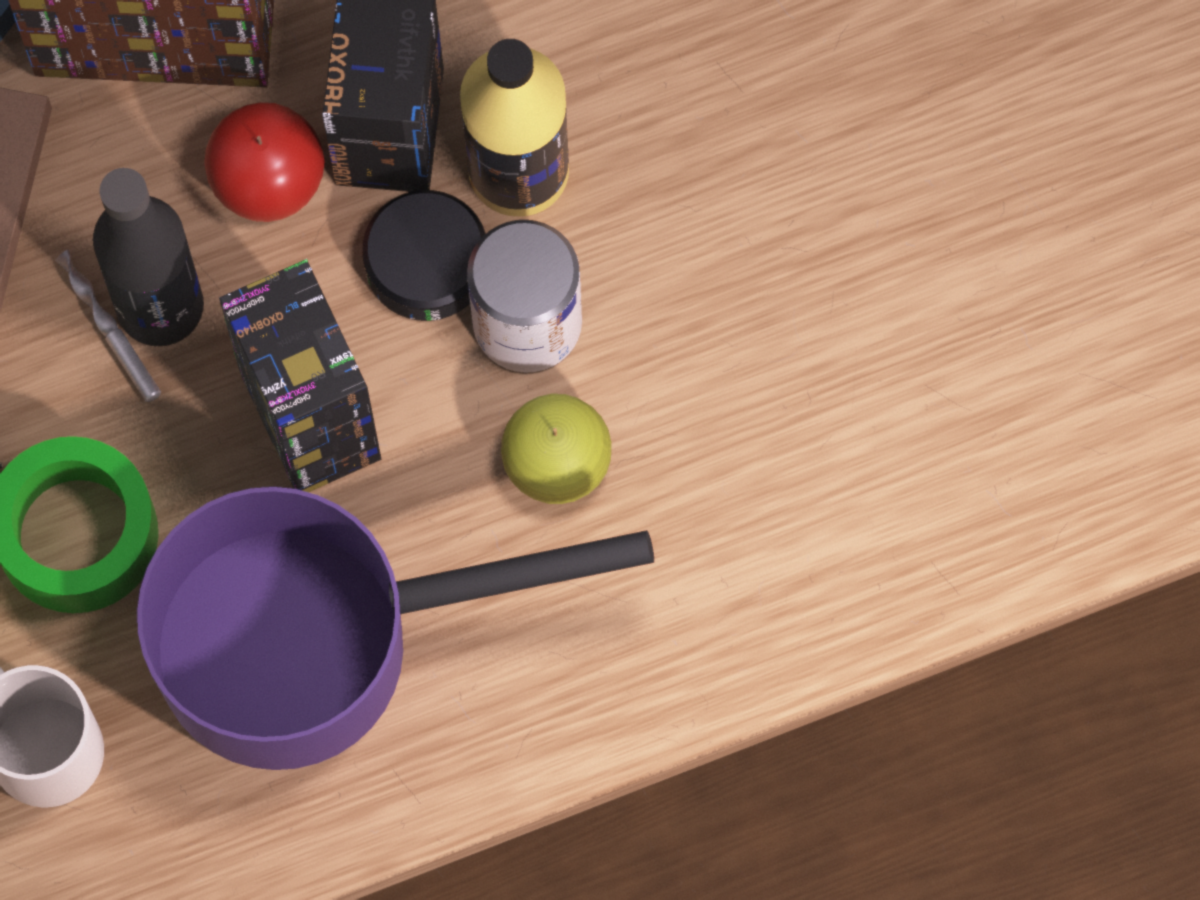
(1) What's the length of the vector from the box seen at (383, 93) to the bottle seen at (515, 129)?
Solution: About 0.09 m
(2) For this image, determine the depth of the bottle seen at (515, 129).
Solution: About 3.05 m
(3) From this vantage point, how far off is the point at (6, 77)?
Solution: About 3.23 m
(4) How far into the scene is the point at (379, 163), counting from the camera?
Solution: About 3.16 m
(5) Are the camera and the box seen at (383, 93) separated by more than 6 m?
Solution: No
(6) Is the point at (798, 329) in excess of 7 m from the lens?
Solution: No
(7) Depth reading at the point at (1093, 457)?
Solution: About 3.15 m
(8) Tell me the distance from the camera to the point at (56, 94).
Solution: About 3.23 m
